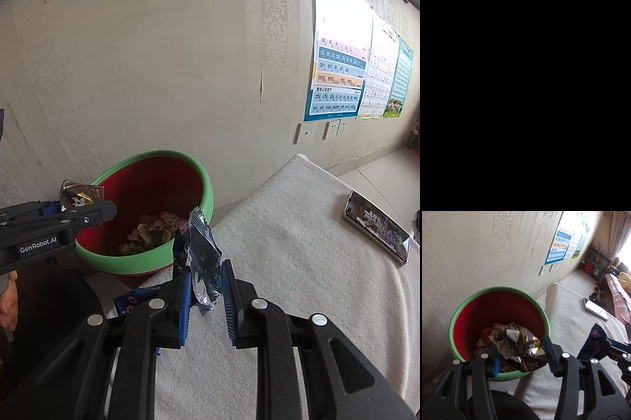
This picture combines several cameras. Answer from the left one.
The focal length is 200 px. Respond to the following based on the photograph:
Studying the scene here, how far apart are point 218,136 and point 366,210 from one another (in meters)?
0.409

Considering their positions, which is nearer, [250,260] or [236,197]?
[250,260]

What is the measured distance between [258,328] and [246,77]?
52.4cm

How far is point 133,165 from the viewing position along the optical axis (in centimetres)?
37.2

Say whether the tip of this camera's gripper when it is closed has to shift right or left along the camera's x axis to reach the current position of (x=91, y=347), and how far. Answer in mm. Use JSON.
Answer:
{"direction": "left", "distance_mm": 38}

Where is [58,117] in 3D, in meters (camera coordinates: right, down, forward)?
(-0.323, -0.205, 0.299)

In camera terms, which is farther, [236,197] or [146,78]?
[236,197]

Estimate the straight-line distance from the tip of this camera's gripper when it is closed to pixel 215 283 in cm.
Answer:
1.1

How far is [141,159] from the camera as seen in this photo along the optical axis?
37.1 cm

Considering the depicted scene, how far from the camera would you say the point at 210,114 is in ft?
1.519

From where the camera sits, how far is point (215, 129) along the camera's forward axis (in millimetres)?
501

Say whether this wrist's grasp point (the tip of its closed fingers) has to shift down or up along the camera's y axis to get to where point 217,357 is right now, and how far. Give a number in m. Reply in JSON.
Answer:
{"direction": "down", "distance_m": 0.121}

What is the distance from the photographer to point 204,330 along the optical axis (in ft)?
0.640

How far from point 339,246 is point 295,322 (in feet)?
0.765

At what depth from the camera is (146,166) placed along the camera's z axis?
37.9 cm

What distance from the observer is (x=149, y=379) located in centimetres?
4.2

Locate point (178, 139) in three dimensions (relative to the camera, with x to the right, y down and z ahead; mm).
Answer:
(-78, -181, 482)

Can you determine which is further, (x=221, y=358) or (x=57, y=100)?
(x=57, y=100)

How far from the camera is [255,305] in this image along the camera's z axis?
0.247 ft

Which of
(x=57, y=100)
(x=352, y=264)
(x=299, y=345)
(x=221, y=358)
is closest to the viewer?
(x=299, y=345)

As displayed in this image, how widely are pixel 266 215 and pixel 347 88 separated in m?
0.721

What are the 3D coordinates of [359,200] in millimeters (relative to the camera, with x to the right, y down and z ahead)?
(268, -19, 282)

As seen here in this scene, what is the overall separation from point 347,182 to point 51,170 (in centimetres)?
132.8

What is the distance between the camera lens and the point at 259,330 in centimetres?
6.6

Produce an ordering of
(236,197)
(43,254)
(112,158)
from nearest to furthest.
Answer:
(43,254)
(112,158)
(236,197)

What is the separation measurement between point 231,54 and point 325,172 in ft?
1.108

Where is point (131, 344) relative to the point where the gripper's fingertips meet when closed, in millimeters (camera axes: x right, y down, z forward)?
(-24, 3, -76)
